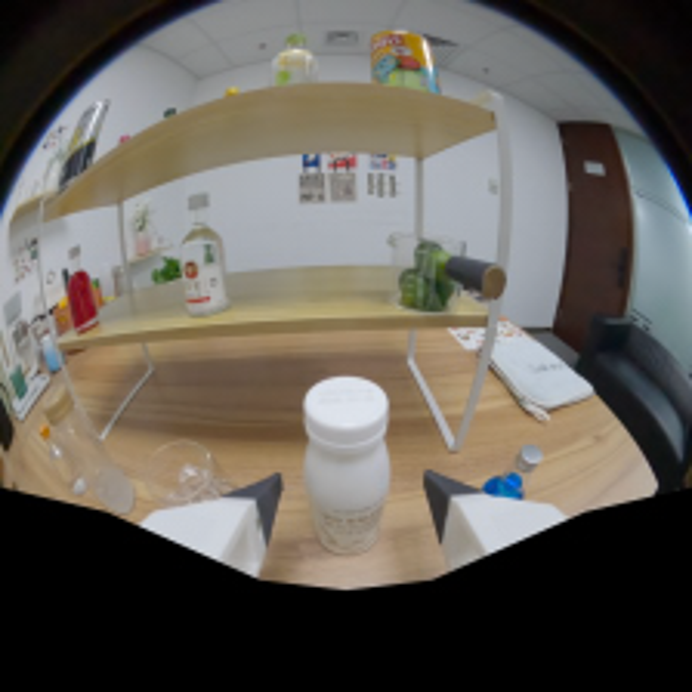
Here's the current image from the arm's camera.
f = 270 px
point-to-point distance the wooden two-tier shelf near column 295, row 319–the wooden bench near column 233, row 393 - 24 cm
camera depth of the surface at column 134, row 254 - 109 cm
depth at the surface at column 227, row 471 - 24 cm
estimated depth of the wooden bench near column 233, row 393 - 37 cm
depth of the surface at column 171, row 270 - 118 cm
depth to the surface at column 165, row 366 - 43 cm
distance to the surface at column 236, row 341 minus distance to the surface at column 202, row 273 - 34 cm
